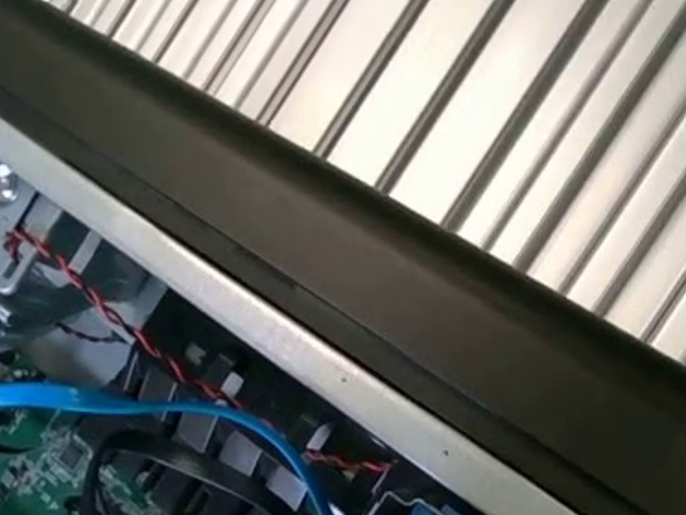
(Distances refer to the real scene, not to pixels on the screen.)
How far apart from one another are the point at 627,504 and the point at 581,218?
20.6 cm

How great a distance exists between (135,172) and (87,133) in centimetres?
2.2

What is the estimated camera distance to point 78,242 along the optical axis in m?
0.227

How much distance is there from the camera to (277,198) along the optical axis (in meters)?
0.182

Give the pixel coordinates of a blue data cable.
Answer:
(148, 410)

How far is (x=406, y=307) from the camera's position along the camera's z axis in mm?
164

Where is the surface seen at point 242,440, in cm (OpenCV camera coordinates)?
(-3.4, 6.2, 24.1)

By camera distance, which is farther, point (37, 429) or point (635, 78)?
point (37, 429)

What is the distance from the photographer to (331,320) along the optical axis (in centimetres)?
16.9

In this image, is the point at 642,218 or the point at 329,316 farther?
the point at 642,218

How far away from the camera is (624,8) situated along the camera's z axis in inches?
13.67

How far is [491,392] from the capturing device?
15.3 centimetres

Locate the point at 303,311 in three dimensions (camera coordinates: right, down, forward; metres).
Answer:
(-0.009, 0.013, 0.172)

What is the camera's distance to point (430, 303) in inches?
6.42

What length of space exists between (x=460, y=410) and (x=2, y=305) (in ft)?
0.459

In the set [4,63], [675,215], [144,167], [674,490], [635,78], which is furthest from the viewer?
[635,78]

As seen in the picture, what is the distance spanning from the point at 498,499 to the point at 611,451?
0.025 m

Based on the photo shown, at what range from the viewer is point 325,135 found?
380 mm
